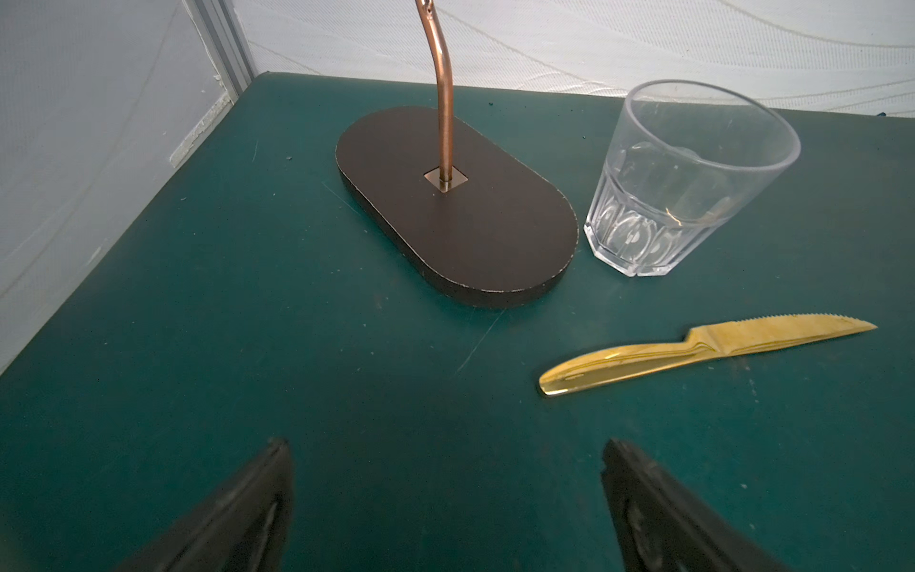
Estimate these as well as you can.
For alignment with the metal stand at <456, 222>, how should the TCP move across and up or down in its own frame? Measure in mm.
right: 1mm and up: 23mm

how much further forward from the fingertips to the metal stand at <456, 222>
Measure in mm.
147mm

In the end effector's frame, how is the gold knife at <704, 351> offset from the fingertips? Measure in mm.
right: 145mm, down: 30mm and forward: 85mm

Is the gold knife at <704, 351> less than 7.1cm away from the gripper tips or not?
no

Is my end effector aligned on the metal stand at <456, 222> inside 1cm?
no

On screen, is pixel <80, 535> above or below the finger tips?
below

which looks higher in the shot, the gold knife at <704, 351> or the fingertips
the gold knife at <704, 351>

